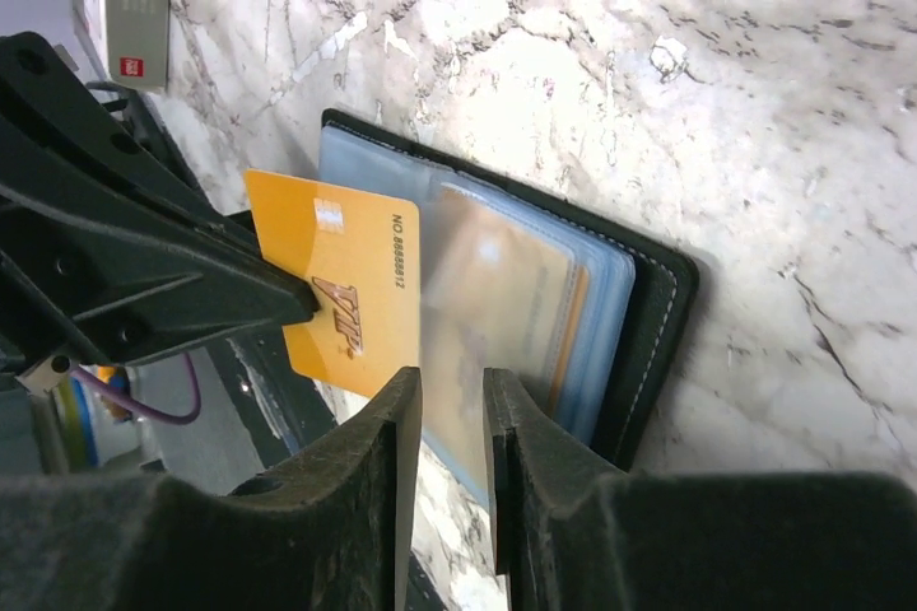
After spinning the image half a turn, is the box seen at (x=124, y=24) on the right-hand side?
Yes.
If the image were rotated 180 degrees, which side would the box seen at (x=124, y=24) be on, left or right?
Right.
